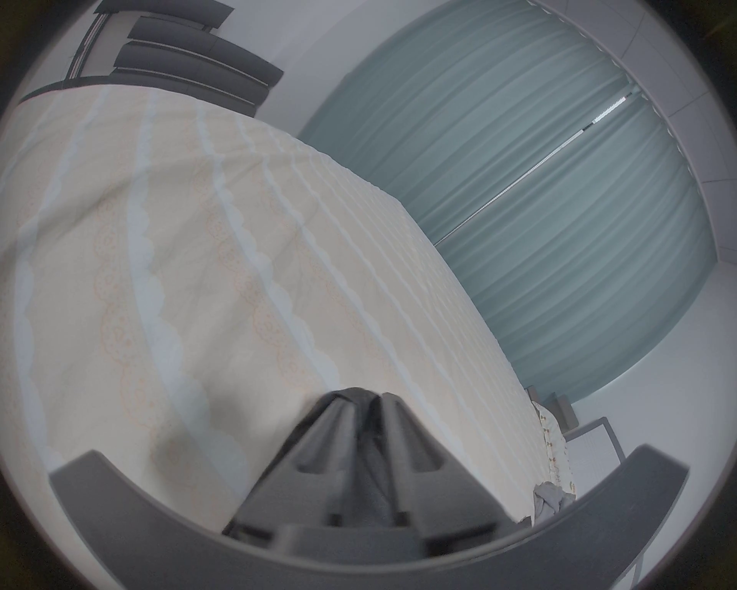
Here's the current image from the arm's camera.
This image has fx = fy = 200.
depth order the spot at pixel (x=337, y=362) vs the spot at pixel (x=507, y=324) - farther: The spot at pixel (x=507, y=324)
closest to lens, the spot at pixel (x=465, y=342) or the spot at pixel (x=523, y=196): The spot at pixel (x=465, y=342)
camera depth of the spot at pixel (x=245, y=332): 105 mm
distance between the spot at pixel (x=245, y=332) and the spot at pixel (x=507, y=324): 1454 mm
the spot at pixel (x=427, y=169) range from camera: 1158 mm
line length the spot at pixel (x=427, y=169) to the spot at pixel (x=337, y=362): 1409 mm
